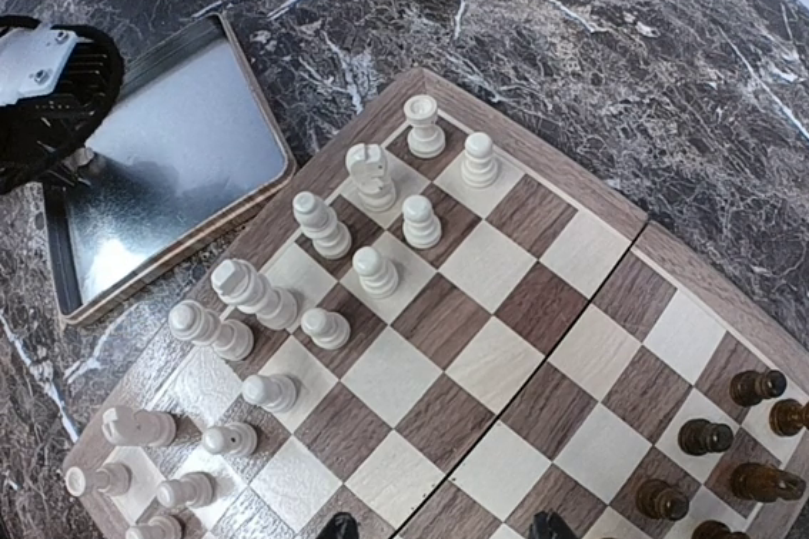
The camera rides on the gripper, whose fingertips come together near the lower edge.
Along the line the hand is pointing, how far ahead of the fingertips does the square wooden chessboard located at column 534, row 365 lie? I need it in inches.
3.9

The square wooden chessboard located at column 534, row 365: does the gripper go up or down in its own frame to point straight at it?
down

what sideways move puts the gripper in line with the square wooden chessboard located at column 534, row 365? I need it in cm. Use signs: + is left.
-3.6

